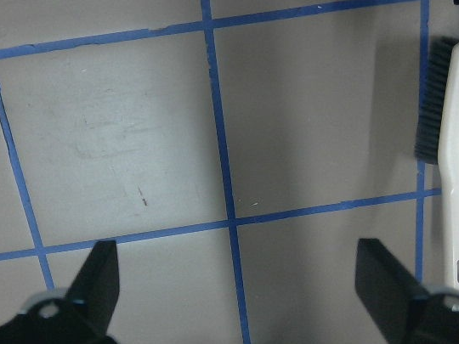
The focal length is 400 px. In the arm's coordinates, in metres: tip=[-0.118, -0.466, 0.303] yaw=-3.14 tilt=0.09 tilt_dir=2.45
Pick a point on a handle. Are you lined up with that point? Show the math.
Handle: pixel (456, 141)
Going straight down, the gripper lands at: (206, 112)
Gap right in the image: about 0.264 m
Gap up in the image: about -0.029 m
Image right, in the arm's axes = (cos(yaw), sin(yaw)) = (cos(-3.14), sin(-3.14)) = (-1.000, -0.002)
Image up, in the arm's axes = (-sin(yaw), cos(yaw)) = (0.002, -1.000)
Move = gap right * image right + gap up * image up = 0.264 * (-1.000, -0.002) + (-0.029) * (0.002, -1.000) = (-0.264, 0.028) m
Target = tip + move = (-0.118, -0.466) + (-0.264, 0.028) = (-0.382, -0.438) m
Distance to move = sqrt((-0.264)^2 + 0.028^2) = 0.265 m
Lined up (within 0.02 m)? 0.265 >= 0.02, so no
